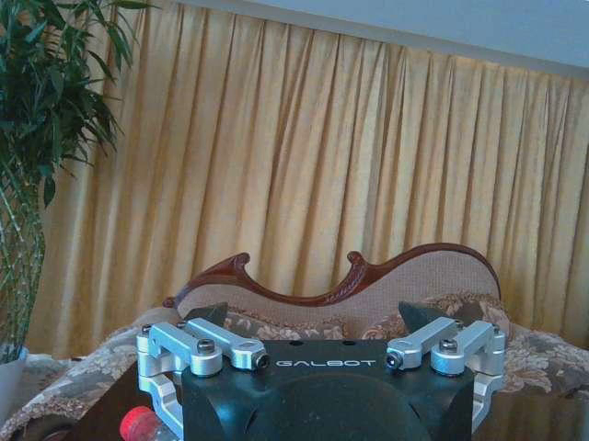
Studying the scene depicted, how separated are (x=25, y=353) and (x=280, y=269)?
1366 millimetres

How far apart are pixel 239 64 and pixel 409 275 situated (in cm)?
165.5

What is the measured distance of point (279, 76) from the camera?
7.632 feet

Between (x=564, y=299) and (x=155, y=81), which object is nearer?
(x=155, y=81)

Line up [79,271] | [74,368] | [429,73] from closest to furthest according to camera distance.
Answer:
[74,368], [79,271], [429,73]

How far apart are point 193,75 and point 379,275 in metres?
1.661

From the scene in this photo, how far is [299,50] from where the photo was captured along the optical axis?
7.700ft

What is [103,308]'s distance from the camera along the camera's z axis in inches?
86.04

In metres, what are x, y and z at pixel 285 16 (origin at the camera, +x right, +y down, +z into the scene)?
(-0.064, -1.307, 2.261)

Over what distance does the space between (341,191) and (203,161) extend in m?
0.900

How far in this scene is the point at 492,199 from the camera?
248.7cm

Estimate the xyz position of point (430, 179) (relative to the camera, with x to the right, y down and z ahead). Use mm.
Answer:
(914, -310, 2465)

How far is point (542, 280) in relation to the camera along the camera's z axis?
2.555 m

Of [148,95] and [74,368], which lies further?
[148,95]

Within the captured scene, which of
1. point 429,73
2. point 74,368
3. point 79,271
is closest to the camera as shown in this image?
point 74,368

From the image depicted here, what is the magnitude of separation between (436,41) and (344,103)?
0.697 metres

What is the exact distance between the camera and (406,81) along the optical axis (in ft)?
7.975

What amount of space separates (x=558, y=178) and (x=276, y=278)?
212.1 centimetres

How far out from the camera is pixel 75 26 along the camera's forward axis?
1.683 metres

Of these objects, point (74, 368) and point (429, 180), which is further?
point (429, 180)

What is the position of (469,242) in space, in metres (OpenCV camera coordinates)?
(1.179, 0.116, 2.451)

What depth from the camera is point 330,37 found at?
7.764 ft

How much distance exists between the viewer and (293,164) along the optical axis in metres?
2.358
